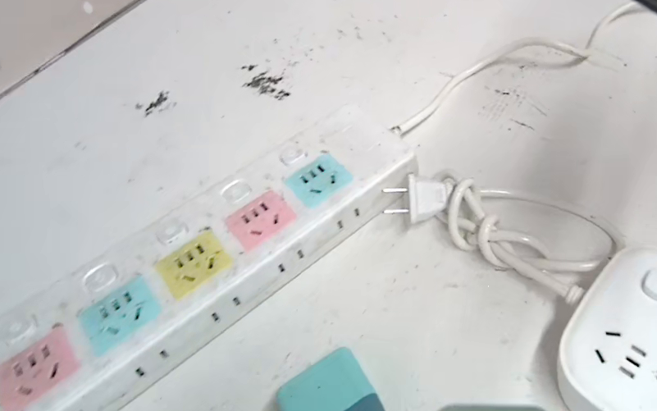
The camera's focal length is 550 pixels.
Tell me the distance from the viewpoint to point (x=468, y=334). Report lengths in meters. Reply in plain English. From the viewpoint of this photo, point (x=468, y=334) is 0.314 meters away.
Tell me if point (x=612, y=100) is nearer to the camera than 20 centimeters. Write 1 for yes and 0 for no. 0
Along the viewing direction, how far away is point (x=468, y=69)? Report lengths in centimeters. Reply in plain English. From the viewpoint of this photo, point (x=468, y=69) is 45.9 centimeters away.
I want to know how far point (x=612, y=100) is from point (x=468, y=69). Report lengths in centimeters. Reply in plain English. Taking depth into account, point (x=612, y=100) and point (x=468, y=69) are 12.6 centimeters apart.
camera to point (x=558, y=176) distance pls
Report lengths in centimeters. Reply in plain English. The camera sees point (x=558, y=176) at a depth of 36.3 centimeters.
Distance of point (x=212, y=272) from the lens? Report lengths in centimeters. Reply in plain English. Measured from the camera, point (x=212, y=272) is 35.3 centimeters away.
